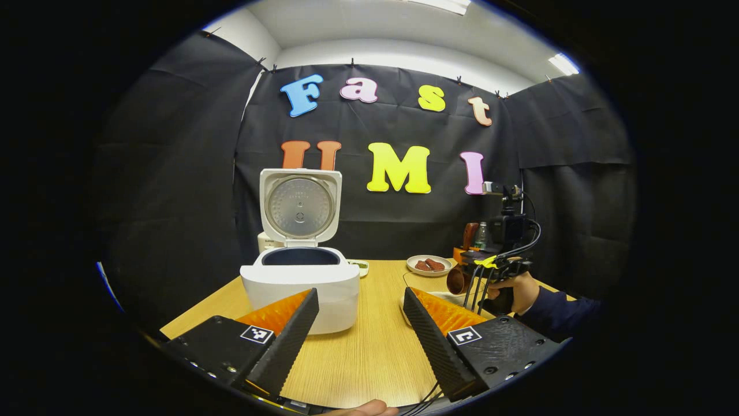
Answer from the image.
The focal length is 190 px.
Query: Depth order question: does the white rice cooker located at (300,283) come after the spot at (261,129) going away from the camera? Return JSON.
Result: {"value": false}
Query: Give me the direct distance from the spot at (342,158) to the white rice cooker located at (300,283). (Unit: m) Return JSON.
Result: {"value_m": 0.743}
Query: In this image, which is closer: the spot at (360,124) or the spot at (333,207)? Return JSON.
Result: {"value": "spot at (333,207)"}
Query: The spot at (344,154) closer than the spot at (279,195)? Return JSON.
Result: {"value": false}
